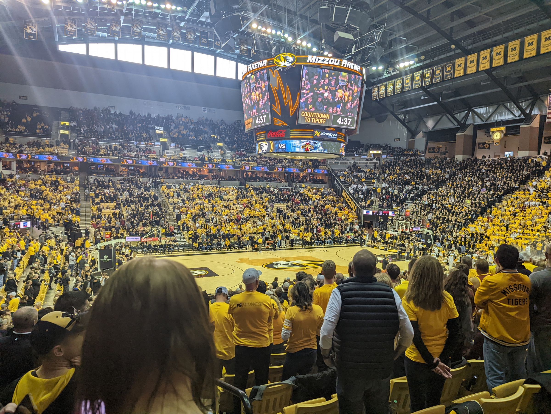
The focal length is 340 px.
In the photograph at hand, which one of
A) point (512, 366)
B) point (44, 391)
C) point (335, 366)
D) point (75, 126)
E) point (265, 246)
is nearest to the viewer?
point (44, 391)

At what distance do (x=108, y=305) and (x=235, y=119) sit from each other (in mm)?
45588

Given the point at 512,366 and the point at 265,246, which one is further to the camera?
the point at 265,246

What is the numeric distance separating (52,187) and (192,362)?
30.2 metres

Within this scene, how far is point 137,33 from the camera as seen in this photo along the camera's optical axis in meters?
23.9

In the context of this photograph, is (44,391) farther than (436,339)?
No

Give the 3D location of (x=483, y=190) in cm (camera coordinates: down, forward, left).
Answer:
(-137, 2767, -1675)

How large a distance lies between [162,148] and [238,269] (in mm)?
23315

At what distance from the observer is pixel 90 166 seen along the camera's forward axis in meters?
31.9

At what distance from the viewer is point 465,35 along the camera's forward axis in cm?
2539

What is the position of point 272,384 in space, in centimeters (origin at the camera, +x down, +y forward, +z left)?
(164, 318, 3)

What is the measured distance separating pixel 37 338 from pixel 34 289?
10362mm

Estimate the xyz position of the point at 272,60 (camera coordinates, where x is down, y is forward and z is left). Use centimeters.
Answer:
(-730, 1703, 15)

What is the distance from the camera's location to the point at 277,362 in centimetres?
500

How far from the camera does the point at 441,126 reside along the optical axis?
127ft

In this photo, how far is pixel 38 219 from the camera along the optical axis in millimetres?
20781

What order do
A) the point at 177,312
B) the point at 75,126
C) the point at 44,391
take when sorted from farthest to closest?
the point at 75,126 → the point at 44,391 → the point at 177,312

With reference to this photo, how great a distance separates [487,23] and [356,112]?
13.4 metres

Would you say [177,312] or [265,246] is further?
[265,246]

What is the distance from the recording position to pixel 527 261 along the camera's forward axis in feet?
23.7

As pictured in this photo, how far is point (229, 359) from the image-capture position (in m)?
4.43

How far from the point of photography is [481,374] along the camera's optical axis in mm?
4359

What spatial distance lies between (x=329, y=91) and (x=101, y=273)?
43.5ft
